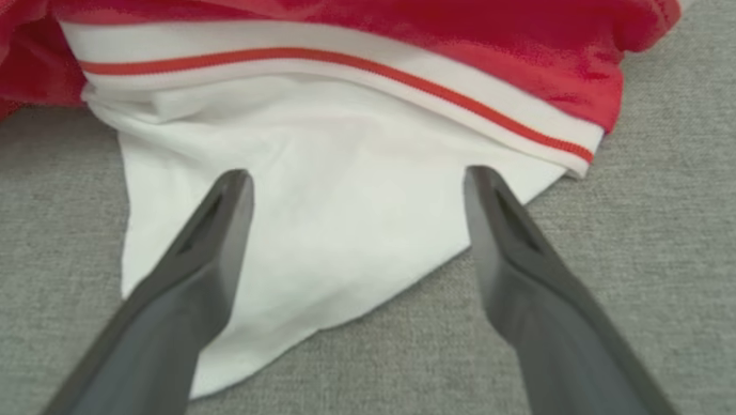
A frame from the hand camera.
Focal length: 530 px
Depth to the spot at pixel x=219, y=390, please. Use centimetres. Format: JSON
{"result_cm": 12.8}
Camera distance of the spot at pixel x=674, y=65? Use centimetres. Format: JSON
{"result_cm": 17.7}
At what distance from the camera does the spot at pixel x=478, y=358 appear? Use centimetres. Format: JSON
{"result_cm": 13.0}
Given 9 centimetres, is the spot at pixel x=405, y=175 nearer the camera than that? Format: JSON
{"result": false}
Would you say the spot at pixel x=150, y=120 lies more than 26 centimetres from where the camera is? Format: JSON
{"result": false}
